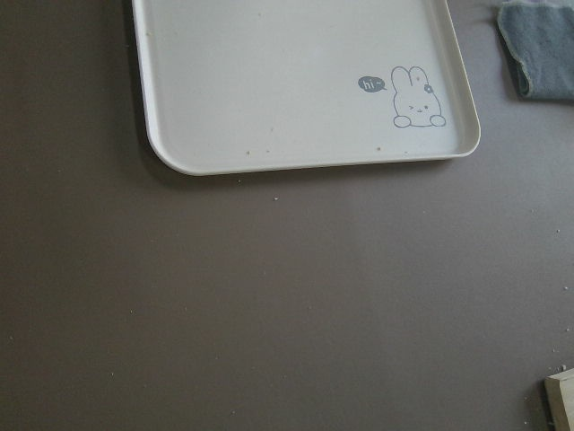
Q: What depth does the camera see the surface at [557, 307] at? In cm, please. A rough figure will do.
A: Approximately 40cm.
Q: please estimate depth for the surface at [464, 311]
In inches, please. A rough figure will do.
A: Close to 14in.
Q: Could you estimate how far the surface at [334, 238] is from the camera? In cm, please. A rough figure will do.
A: Approximately 34cm.
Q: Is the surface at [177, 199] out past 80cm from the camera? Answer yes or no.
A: No
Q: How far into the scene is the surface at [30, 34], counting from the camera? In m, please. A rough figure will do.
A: I'd estimate 0.30m.
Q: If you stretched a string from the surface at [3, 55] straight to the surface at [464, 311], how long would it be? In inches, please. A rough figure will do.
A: It comes to 16in.
